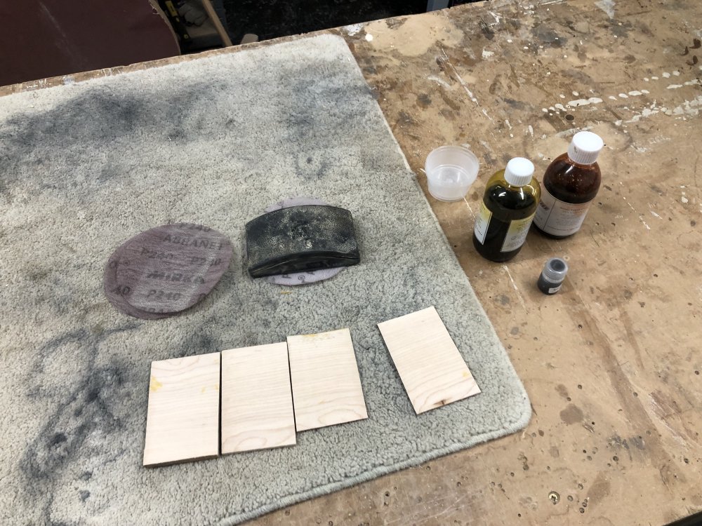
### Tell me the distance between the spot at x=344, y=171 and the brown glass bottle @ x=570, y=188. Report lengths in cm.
28.4 centimetres

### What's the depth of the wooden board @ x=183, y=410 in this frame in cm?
55.6 centimetres

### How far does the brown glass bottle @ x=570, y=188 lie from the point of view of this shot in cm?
60.9 centimetres

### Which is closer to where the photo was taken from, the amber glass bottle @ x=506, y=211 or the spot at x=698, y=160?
the amber glass bottle @ x=506, y=211

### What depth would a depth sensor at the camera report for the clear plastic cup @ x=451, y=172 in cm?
74.9 centimetres

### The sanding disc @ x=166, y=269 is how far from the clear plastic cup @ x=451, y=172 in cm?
37.7 centimetres

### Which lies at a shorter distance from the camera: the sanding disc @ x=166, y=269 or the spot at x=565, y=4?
the sanding disc @ x=166, y=269

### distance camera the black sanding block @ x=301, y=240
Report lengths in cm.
63.6 centimetres

